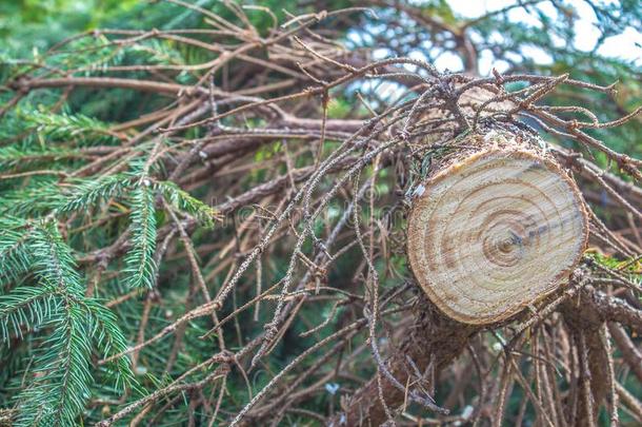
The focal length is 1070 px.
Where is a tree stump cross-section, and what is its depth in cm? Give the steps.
Pixel: (496, 231)
Endpoints: (435, 303), (553, 159)
Apparent span = √((553 - 435)² + (303 - 159)²) = 186 px
Actual span ≈ 10.5 cm
Distance from the camera = focal length × actual span / apparent span = 1070 × 10.5 / 186 = 60.4 cm
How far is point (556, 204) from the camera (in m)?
0.600
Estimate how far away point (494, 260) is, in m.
0.607
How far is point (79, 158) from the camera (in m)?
0.831
